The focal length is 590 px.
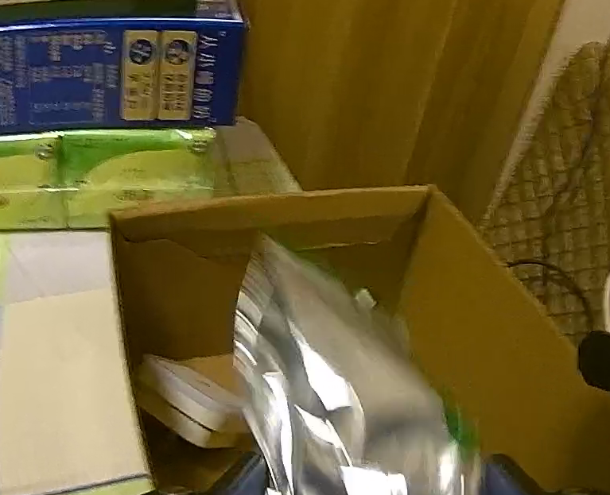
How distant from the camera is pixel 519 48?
83.0cm

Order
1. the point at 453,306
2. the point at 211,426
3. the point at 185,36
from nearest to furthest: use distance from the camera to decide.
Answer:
the point at 211,426, the point at 453,306, the point at 185,36

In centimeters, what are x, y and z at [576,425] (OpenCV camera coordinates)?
(14.1, 9.1, 27.5)

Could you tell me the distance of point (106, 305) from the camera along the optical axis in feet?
1.44

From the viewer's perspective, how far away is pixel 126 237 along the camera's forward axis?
32.7 cm

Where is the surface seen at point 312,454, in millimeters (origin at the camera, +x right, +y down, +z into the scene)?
(1, 48, 133)

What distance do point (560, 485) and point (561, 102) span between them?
0.61m

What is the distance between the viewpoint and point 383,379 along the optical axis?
14.0cm

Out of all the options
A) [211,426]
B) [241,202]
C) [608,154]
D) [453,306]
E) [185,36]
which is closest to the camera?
[211,426]

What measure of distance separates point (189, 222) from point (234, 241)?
1.25 inches

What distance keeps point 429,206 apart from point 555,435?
0.17 metres

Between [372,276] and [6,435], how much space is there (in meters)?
0.27

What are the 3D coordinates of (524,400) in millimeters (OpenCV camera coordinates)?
(125, 86, 316)

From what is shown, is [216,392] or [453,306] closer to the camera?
[216,392]

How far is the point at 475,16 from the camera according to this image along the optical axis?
766 mm

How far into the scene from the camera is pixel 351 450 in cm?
13.1

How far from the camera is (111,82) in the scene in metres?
0.44

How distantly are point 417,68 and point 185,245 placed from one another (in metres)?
0.55

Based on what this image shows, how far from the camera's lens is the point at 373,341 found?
0.489ft

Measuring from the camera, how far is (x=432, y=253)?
0.40 meters

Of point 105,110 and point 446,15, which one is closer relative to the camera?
point 105,110

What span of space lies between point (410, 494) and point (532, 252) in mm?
754
